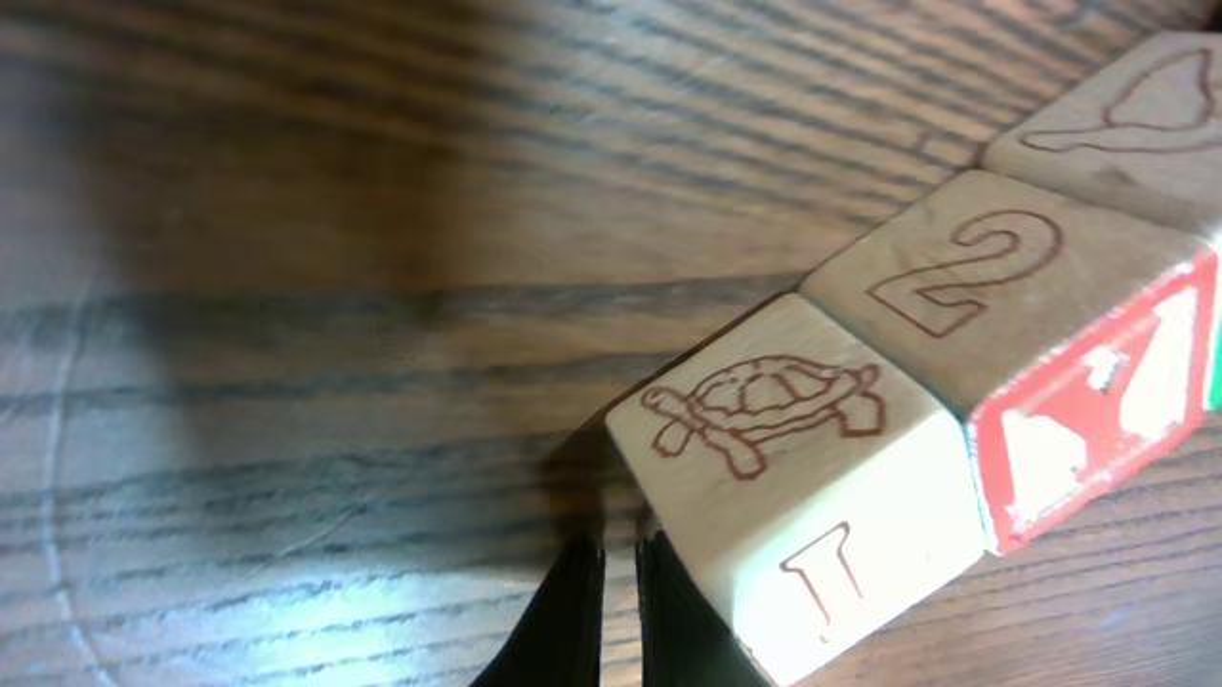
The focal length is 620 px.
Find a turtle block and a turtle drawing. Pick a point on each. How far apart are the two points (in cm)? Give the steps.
Turtle block: at (795, 449), depth: about 7.0 cm
Turtle drawing: at (770, 397), depth: about 7.6 cm
Offset in the image plane: about 0.5 cm
Depth offset = 7.6 - 7.0 = 0.6 cm
Straight-line distance = sqrt(offset in the image plane^2 + depth offset^2) = sqrt(0.5^2 + 0.6^2) = 0.8 cm
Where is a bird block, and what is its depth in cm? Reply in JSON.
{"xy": [1117, 145], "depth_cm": 7.5}
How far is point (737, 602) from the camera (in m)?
0.067
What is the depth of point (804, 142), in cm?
7.3
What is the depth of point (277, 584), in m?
0.080
